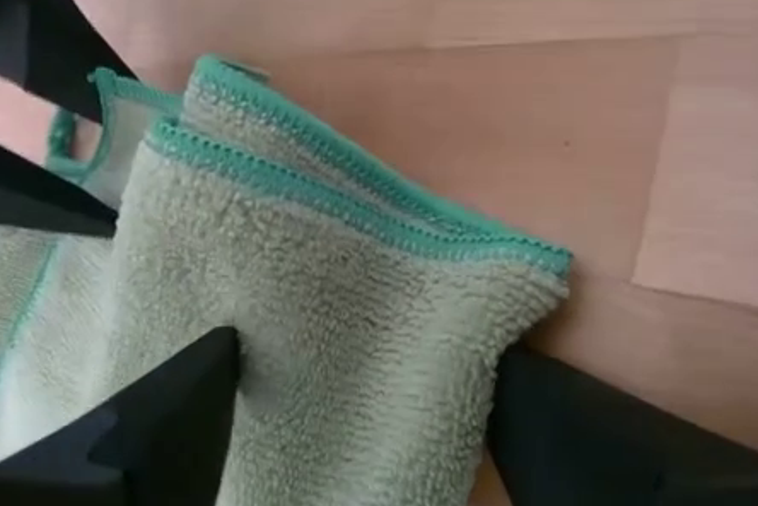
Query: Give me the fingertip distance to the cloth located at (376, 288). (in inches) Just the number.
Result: 0.5
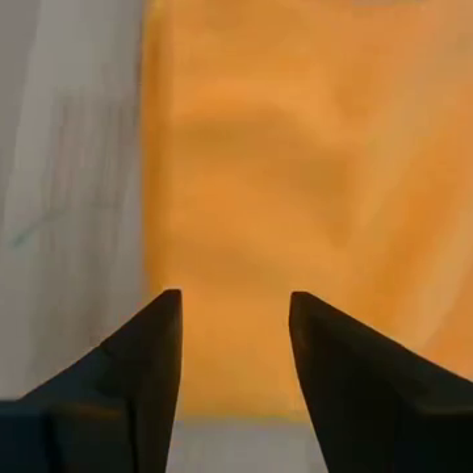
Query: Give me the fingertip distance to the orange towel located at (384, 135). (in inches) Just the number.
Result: 5.4
